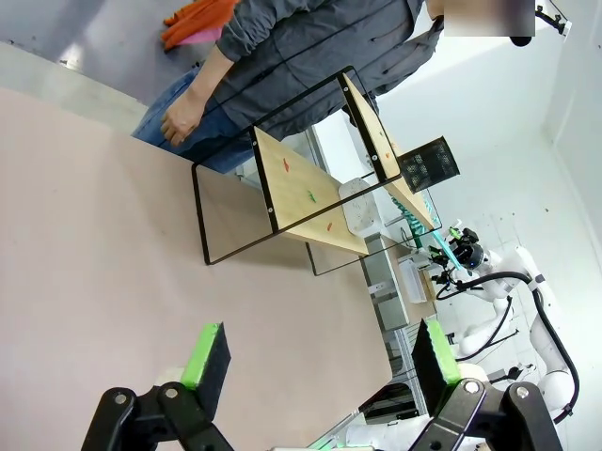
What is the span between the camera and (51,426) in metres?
0.258

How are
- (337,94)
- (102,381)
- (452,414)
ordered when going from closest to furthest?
(452,414) < (102,381) < (337,94)

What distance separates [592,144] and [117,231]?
12.516ft

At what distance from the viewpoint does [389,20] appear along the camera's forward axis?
1.948ft

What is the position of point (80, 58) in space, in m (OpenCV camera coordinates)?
(-1.267, -1.028, 1.391)

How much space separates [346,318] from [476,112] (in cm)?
297.4

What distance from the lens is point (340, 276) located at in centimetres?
110.4

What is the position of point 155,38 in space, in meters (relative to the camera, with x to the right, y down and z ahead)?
(-1.147, -1.540, 2.062)

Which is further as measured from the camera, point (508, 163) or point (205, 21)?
point (508, 163)

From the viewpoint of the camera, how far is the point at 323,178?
0.772 metres

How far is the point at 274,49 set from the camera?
24.30 inches

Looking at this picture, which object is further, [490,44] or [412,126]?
[412,126]

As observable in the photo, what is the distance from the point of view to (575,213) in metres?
3.054

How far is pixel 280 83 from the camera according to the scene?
676mm

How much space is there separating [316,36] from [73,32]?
1789mm

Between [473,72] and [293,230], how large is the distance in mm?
2821

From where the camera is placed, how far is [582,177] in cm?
288.4

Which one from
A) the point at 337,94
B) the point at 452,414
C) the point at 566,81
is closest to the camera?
the point at 452,414

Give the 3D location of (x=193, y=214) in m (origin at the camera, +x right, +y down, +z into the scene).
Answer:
(-0.220, -0.054, 0.625)

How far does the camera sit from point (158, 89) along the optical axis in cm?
191.4

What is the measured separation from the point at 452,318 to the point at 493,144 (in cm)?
214.8

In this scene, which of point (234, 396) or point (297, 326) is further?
point (297, 326)

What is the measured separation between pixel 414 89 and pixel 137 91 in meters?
2.133
